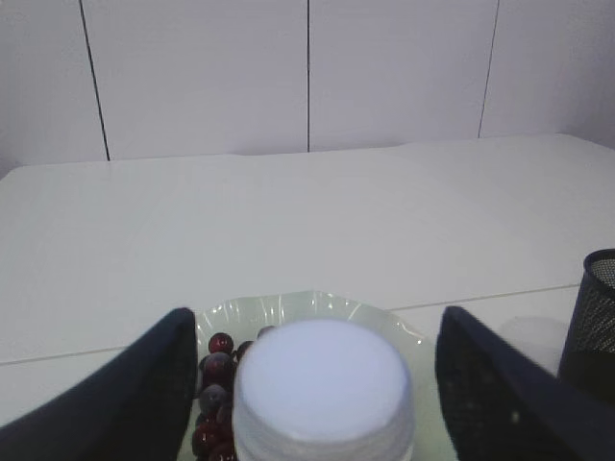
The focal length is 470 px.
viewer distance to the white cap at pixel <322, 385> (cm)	9.7
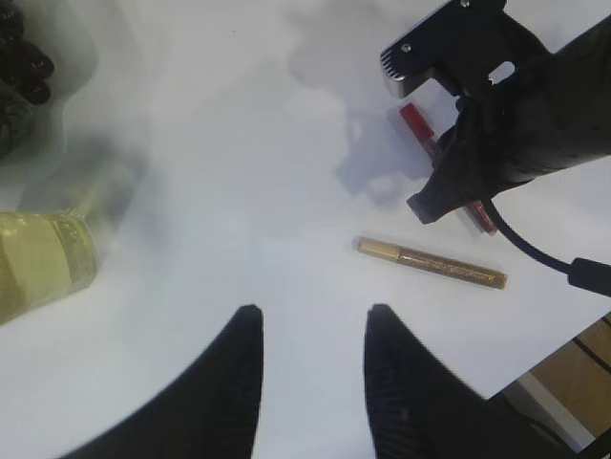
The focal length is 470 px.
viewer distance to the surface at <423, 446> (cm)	6.8
